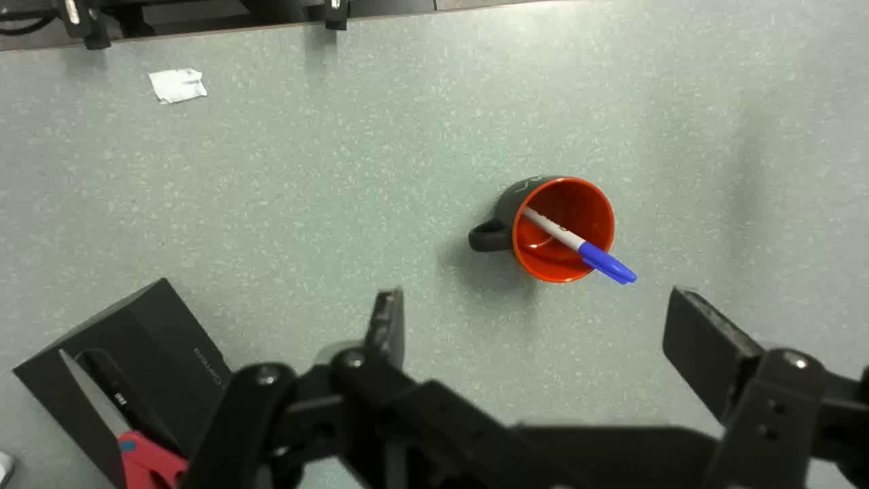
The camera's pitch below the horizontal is 73 deg.
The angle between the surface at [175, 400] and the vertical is 87 deg.
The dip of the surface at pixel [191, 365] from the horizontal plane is 89 deg.
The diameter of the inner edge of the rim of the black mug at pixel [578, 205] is 0.081 m.
